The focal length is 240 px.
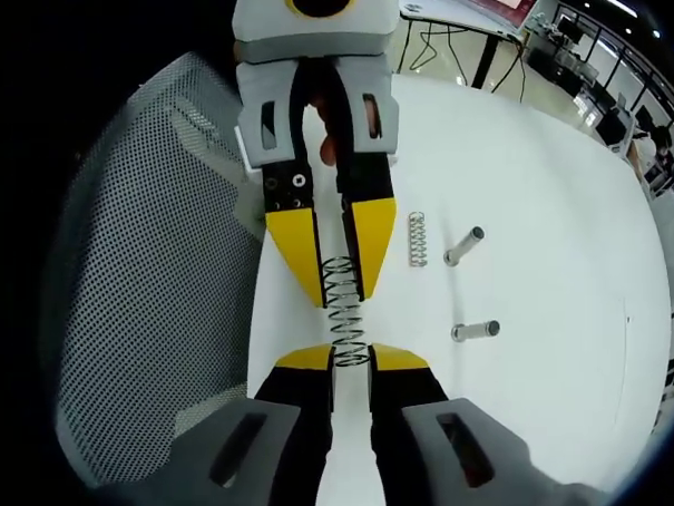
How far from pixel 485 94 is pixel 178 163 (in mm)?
531

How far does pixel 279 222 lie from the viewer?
10.6cm

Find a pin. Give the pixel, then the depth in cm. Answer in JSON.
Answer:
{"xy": [462, 245], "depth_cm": 17.7}

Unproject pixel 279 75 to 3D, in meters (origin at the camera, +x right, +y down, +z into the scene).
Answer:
(-0.030, -0.088, 0.091)

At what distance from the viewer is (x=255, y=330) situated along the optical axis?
0.197 metres

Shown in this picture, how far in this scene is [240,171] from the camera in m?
0.227

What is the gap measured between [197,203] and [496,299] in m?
0.296

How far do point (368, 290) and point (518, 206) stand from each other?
25.5 cm

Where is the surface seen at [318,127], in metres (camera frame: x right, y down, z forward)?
(-0.027, -0.171, 0.290)

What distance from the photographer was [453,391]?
0.164 m

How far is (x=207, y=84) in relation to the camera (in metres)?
0.164

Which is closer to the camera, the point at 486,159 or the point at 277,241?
the point at 277,241

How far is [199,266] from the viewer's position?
0.186 m

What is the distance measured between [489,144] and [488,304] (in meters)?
0.241

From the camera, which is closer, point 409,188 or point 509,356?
point 509,356

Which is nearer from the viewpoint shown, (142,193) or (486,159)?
(142,193)

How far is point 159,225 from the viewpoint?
0.487ft

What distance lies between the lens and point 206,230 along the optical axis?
19.2cm
